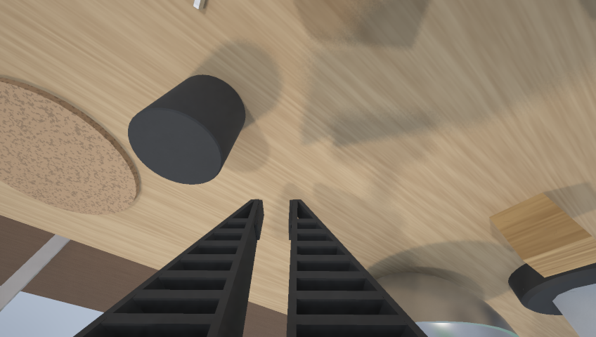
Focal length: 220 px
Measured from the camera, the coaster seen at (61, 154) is 13.6 cm away.
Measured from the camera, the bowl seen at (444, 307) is 15.4 cm away.
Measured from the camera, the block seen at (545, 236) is 13.0 cm away.
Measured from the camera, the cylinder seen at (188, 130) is 8.0 cm away.
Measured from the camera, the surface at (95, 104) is 11.8 cm away.
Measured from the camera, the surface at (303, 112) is 11.5 cm away.
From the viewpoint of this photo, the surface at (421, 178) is 13.9 cm away.
